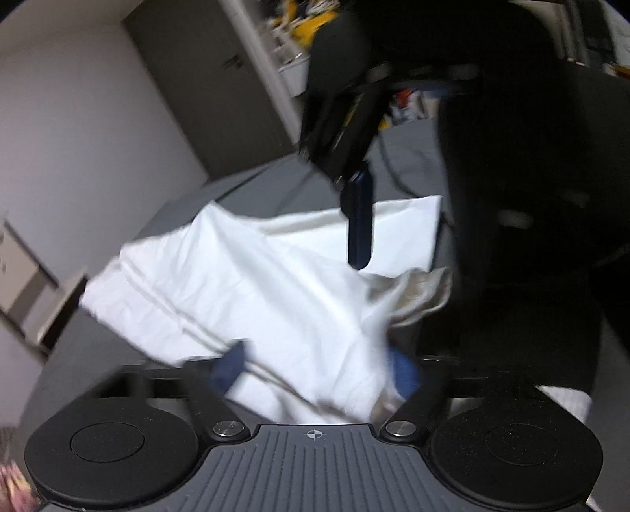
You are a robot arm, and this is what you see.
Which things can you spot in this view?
White cloth, dark grey surface, black gripper parts, dark mechanical arm, door, pale wall, blurry clutter
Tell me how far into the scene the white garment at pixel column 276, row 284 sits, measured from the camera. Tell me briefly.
Close to 0.277 m.
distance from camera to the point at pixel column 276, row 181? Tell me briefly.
Depth: 0.526 m.
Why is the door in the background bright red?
It isn't red; the door is grey.
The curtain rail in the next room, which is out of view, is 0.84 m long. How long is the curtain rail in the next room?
0.84 m
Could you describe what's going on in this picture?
A crumpled white cloth lies on a dark grey surface, with black gripper parts close to the camera at the bottom of the view. Another dark mechanical arm reaches in from the upper right, above the cloth. Behind them are a pale wall, a grey door and some blurry clutter.
